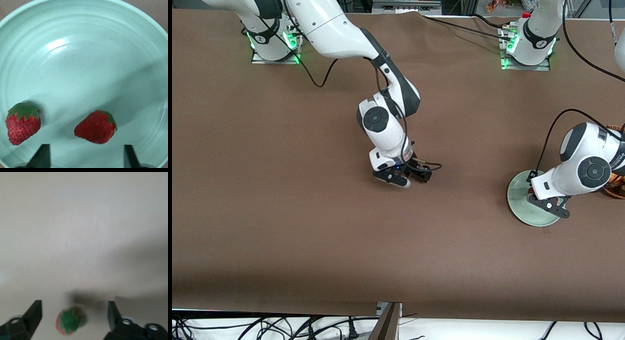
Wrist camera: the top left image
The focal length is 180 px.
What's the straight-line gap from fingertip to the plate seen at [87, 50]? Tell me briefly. The distance separating the plate seen at [87, 50] from the fingertips is 94 millimeters.
